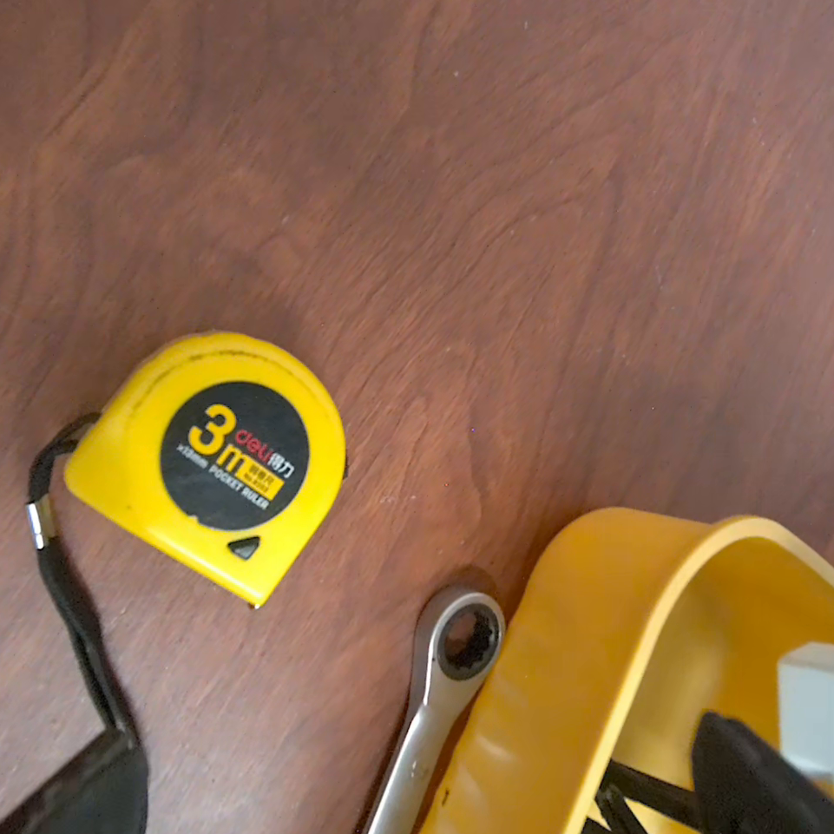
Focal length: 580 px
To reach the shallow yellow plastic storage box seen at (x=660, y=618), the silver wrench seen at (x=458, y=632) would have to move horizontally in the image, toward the right.
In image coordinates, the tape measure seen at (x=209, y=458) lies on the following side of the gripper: left.
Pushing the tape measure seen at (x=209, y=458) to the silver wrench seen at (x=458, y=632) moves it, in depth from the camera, farther
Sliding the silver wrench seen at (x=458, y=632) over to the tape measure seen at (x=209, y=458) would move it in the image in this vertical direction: up.
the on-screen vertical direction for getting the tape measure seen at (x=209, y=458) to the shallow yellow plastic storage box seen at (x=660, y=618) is down
